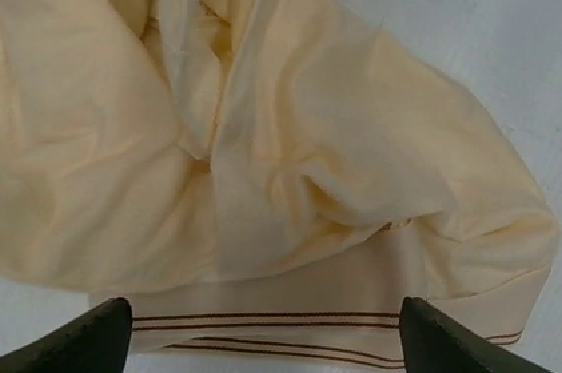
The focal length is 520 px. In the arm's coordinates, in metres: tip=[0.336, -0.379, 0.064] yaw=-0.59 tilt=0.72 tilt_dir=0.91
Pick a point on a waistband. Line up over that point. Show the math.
Waistband: at (262, 327)
Where the gripper would land: (264, 278)
Offset right in the picture ≈ -0.001 m
Offset up in the picture ≈ -0.020 m
Picture right, in the arm's axes = (cos(yaw), sin(yaw)) = (cos(-0.59), sin(-0.59)) = (0.831, -0.556)
Picture up, in the arm's axes = (-sin(yaw), cos(yaw)) = (0.556, 0.831)
Move = offset right × picture right + offset up × picture up = -0.001 × (0.831, -0.556) + (-0.020) × (0.556, 0.831) = (-0.012, -0.016) m
Target = tip + move = (0.336, -0.379) + (-0.012, -0.016) = (0.324, -0.395) m
Length of the move = √((-0.012)² + (-0.016)²) = 0.02000 m
Lined up to begin with (within 0.02 m)? 0.02000 ≥ 0.02, so no
